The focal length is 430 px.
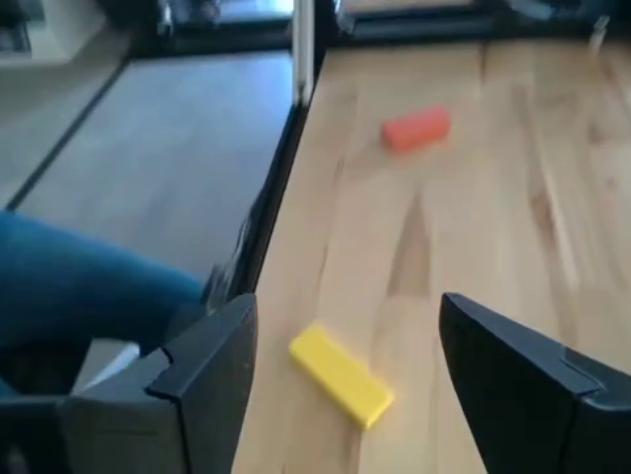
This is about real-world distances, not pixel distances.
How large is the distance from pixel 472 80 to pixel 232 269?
330 mm

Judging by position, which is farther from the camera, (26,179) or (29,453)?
(26,179)

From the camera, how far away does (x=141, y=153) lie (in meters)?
1.536

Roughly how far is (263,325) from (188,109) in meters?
1.538

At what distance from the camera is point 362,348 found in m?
0.285

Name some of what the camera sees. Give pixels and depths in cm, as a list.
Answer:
- yellow block (341,375): 26.4 cm
- red block (414,129): 41.3 cm

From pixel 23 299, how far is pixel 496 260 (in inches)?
15.12

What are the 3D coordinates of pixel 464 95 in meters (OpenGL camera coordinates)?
(0.158, 0.150, -0.452)

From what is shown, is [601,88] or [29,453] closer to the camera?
[29,453]

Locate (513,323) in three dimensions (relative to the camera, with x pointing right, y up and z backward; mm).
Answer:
(40, -18, -87)

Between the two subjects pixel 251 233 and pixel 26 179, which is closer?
pixel 251 233

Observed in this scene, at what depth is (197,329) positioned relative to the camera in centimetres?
8.3

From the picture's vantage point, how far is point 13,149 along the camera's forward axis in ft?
5.554

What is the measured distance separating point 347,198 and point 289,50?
283mm

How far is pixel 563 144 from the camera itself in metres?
0.386

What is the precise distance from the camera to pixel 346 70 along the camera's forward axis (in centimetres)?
51.6

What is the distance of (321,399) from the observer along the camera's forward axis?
0.879ft

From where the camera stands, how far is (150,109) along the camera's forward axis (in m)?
1.716
